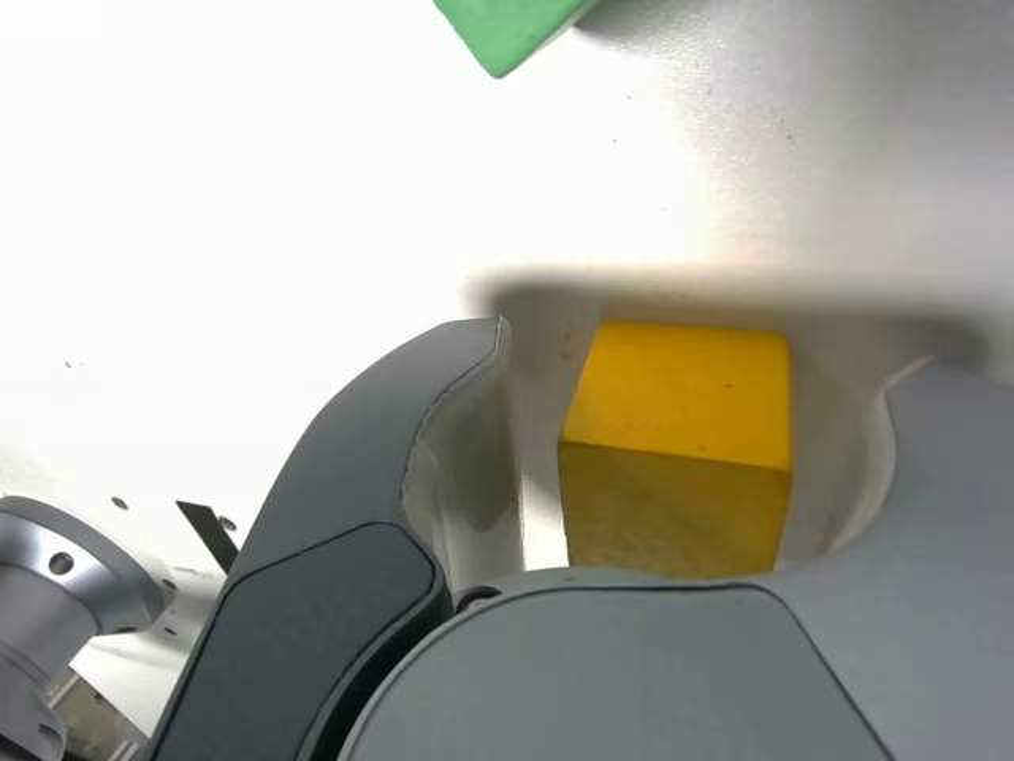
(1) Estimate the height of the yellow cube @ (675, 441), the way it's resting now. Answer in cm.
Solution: 4.3
